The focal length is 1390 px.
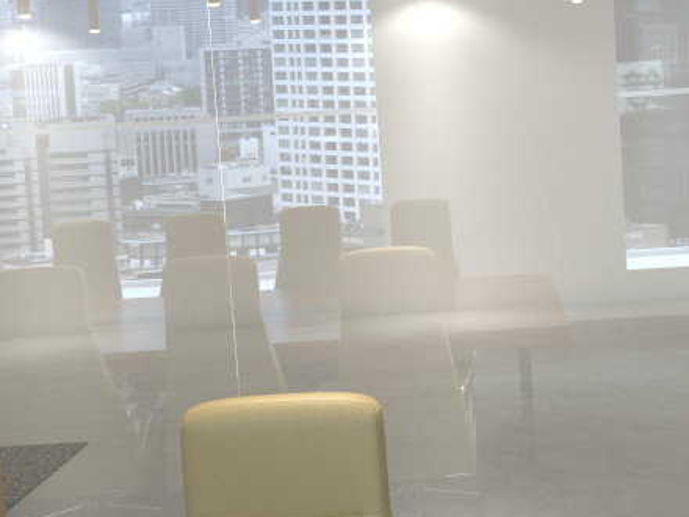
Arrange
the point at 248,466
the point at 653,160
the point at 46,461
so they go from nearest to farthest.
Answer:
the point at 248,466, the point at 653,160, the point at 46,461

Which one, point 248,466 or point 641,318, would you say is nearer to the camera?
point 248,466

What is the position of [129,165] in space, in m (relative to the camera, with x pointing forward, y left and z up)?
(4.67, 0.70, 0.31)

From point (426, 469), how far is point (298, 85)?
53.1 inches

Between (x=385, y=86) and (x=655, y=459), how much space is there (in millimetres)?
1536

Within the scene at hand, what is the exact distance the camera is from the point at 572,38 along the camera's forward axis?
176 inches

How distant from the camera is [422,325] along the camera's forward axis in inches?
182

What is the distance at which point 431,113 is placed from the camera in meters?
4.55

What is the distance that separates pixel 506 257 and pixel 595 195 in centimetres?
36

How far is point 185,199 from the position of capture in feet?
15.3

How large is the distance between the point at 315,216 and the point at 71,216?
2.66ft

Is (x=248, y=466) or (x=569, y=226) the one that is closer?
(x=248, y=466)

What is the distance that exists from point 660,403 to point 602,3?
1337 millimetres

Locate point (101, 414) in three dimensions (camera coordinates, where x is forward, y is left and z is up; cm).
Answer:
(477, 81, -52)

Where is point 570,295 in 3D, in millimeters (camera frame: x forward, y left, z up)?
(4570, -752, -122)

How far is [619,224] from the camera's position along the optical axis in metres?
4.53

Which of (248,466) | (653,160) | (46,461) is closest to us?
(248,466)

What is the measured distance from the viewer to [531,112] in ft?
14.8

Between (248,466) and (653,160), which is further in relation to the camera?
(653,160)

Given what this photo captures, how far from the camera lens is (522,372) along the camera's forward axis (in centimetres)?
461

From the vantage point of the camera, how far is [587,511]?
15.2 feet

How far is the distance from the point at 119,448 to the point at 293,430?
1956 mm

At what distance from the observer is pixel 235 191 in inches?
183
